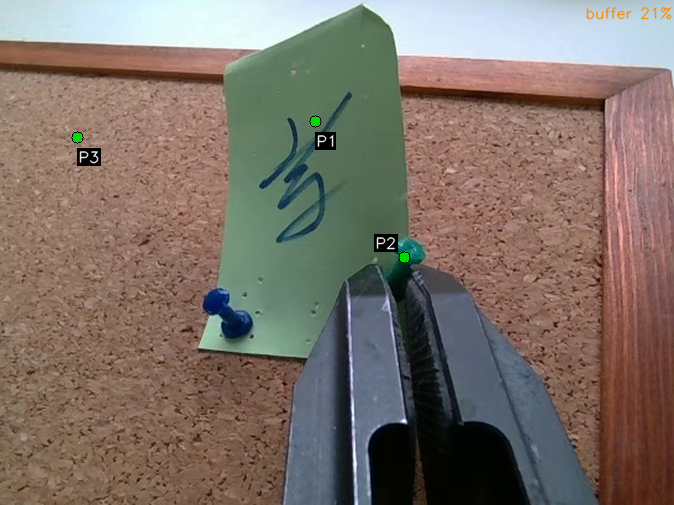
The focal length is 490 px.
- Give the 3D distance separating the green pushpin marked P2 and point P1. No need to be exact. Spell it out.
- Thirty-eight millimetres.
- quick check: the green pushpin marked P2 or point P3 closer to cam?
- The green pushpin marked P2.
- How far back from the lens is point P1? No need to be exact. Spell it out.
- One hundred eleven millimetres.
